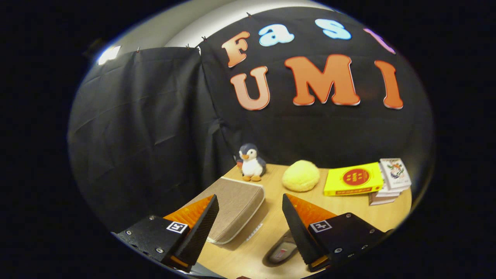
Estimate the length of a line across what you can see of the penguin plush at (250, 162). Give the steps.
Physical size: about 12.7 cm
Endpoints: (241, 166), (262, 158)
Size in the image = sqrt((262 - 241)^2 + (166 - 158)^2) = 22 px
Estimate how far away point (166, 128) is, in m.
0.784
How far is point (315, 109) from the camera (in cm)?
60.7
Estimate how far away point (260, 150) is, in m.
1.005
